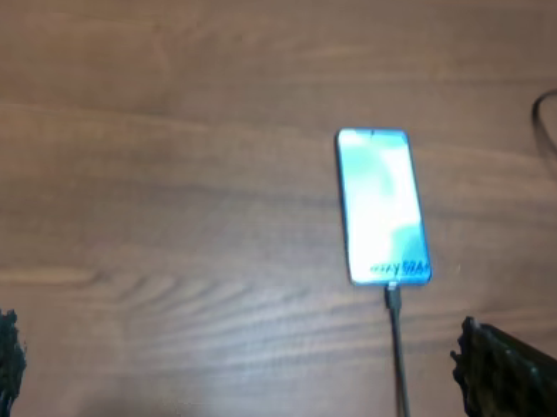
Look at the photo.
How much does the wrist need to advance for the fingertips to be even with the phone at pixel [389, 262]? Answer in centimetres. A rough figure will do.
28 centimeters
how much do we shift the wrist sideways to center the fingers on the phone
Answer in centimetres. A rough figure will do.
right by 13 centimeters
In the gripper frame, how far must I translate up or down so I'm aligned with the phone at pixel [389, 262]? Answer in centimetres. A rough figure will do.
down by 18 centimeters
